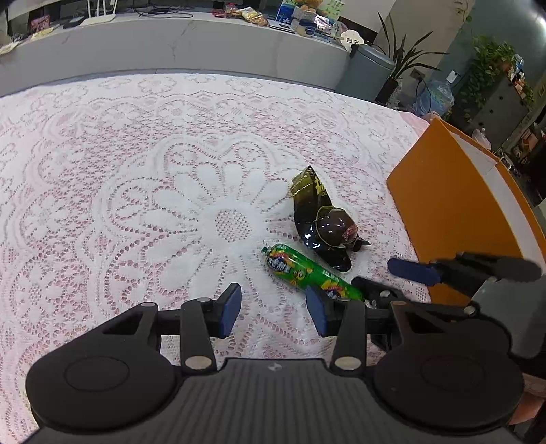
Between pixel (283, 75) and pixel (243, 255), which is further from where the shot was taken? pixel (283, 75)
Camera-to-pixel (476, 233) range, in centimeters? Roughly is fine. Leave out the unit. 18
Estimate how far from the lens pixel (176, 20) is. Report lengths in centimeters. Roughly is fine. Leave out the unit. 86
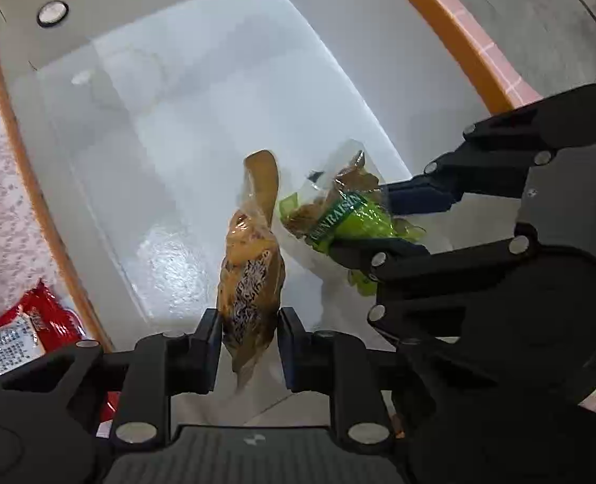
Between pixel (38, 238) and pixel (394, 366), which is further from where the shot was taken? pixel (38, 238)
Camera-to-pixel (90, 48) range, in centimeters? Roughly is fine. Leave out the unit. 20
Estimate how far from the lens pixel (338, 434) is. Report lengths in centimeters. Roughly is fine. Leave out the unit. 6
